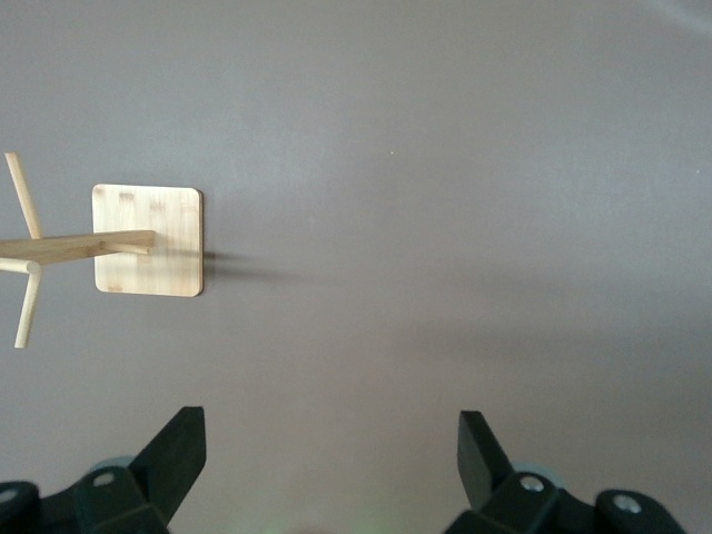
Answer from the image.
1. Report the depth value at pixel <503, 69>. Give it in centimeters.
approximately 59.5 centimeters
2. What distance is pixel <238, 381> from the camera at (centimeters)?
approximately 67.4 centimeters
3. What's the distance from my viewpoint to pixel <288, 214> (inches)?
approximately 25.0 inches
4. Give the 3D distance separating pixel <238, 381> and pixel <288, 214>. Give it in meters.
approximately 0.273 meters
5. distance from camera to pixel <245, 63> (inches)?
approximately 23.9 inches
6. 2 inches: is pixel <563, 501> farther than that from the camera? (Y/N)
Y
